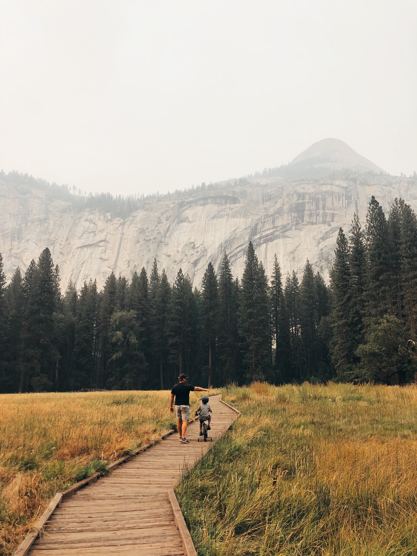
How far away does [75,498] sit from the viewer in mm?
5543

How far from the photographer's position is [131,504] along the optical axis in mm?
5156

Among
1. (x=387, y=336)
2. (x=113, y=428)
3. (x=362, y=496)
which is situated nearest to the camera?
(x=362, y=496)

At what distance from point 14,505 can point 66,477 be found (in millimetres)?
1428

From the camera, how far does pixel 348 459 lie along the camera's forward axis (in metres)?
7.26

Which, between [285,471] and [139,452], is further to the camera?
[139,452]

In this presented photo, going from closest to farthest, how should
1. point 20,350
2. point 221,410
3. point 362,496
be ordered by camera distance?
point 362,496
point 221,410
point 20,350

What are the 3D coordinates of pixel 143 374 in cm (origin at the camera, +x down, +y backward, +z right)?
(1753, -5812, -1177)

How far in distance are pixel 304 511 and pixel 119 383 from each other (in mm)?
53973

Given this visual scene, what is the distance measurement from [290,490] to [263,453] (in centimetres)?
248

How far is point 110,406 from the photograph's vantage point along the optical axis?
19.8 meters

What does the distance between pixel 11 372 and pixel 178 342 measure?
1069 inches

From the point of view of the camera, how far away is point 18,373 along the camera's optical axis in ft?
163

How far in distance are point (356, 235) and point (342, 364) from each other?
19732 mm

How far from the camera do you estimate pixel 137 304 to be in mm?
61469

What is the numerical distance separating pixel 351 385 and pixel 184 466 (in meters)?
22.4

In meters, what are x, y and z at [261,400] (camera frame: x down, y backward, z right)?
(7.62, -19.89, 3.27)

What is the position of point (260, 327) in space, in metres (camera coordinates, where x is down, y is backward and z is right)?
(8.88, -57.41, 9.35)

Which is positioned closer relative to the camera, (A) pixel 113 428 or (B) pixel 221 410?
(A) pixel 113 428

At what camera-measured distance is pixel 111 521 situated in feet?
15.0

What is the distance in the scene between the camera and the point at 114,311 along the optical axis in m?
60.4

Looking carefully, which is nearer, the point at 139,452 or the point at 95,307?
the point at 139,452

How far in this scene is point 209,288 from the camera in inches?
2504
